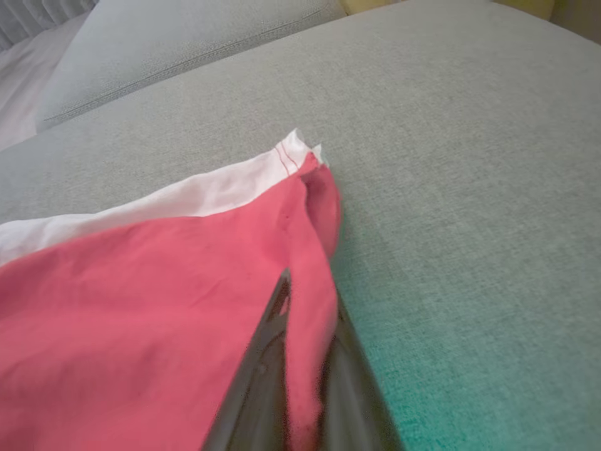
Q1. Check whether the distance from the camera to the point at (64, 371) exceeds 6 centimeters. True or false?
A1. True

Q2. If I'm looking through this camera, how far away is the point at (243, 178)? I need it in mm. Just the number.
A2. 172

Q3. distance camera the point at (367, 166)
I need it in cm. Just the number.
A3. 17.5

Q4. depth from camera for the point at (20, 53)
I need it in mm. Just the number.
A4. 2518

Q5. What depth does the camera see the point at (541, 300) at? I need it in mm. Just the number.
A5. 117

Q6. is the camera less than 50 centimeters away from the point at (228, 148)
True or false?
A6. True

